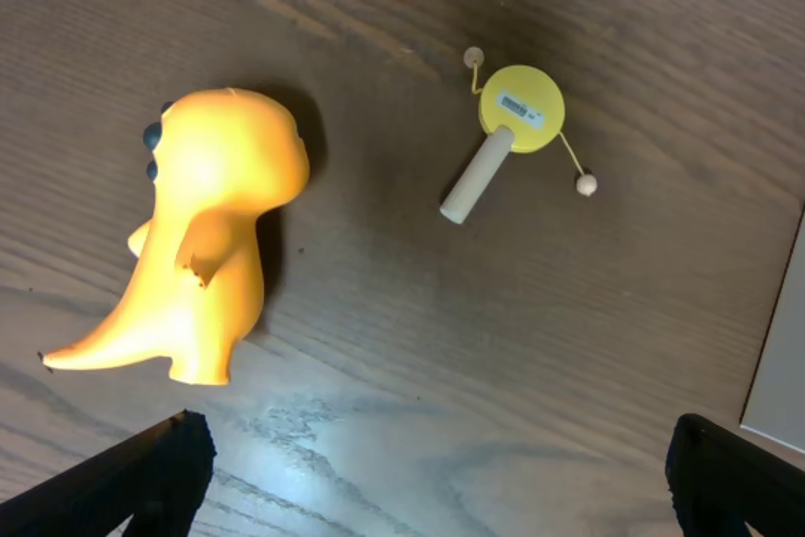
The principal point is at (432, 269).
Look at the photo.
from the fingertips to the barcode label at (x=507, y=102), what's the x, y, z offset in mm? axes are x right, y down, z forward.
43, -128, 179
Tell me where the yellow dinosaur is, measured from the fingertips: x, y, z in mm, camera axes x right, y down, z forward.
-89, -86, 117
